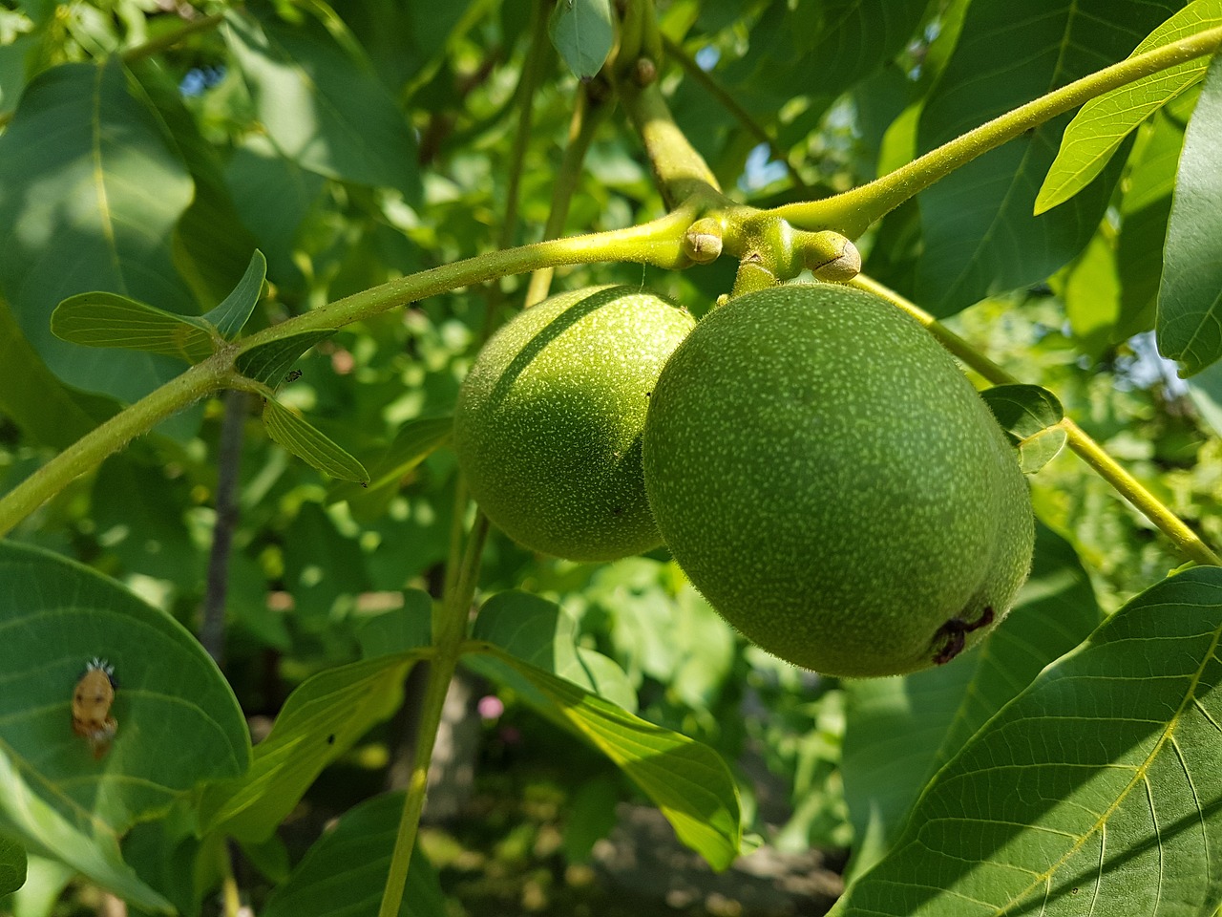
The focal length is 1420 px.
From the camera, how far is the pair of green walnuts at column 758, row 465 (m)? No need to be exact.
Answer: 0.18 m
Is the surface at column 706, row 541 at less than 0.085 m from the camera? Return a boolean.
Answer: false
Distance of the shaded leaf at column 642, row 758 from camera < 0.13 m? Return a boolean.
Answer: false
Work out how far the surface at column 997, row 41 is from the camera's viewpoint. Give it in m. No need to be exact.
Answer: 0.25 m
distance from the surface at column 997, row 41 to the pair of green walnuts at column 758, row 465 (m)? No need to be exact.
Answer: 0.11 m
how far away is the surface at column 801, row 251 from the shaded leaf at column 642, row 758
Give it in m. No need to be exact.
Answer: 0.09 m
